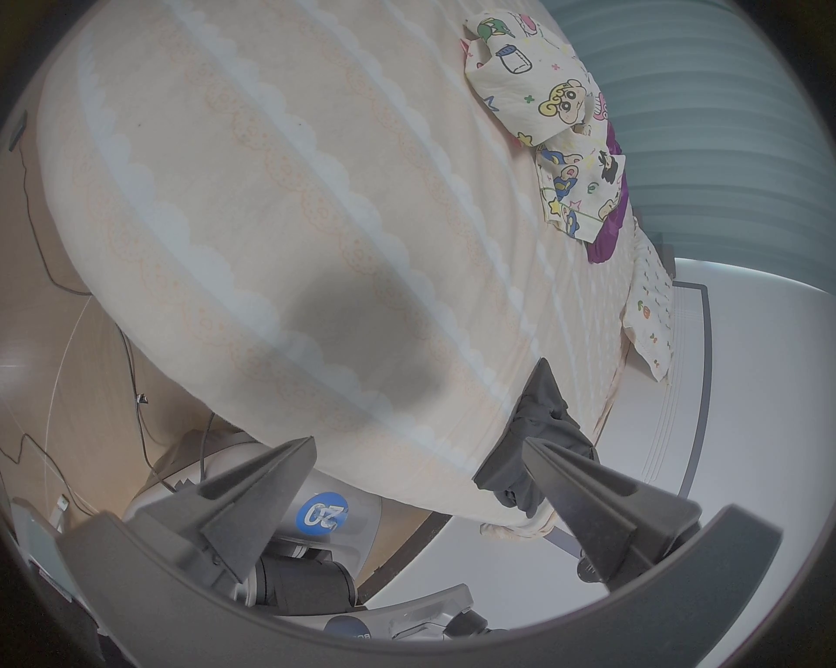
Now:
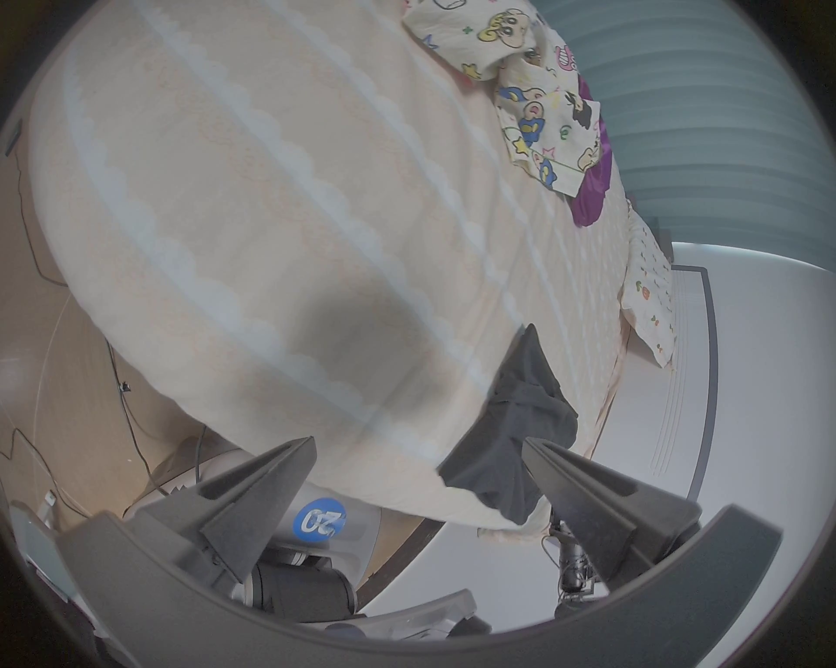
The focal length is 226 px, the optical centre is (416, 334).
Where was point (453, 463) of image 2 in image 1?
[484, 471]
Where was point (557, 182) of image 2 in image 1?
[579, 230]
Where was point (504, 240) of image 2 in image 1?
[536, 296]
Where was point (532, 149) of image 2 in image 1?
[562, 203]
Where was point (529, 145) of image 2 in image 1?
[560, 200]
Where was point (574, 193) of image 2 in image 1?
[592, 240]
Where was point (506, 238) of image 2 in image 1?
[537, 294]
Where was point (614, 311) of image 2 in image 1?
[615, 330]
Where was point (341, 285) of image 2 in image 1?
[428, 356]
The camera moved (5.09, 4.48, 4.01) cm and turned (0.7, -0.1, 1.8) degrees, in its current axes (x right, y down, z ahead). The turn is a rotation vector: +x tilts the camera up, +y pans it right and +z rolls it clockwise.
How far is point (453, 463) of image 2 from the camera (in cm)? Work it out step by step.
Match in image 1: (484, 471)
Lens distortion: too large to triangulate
Depth ≈ 17.3 cm
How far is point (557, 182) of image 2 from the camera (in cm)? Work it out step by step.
Match in image 1: (579, 230)
Lens distortion: too large to triangulate
Depth ≈ 23.6 cm
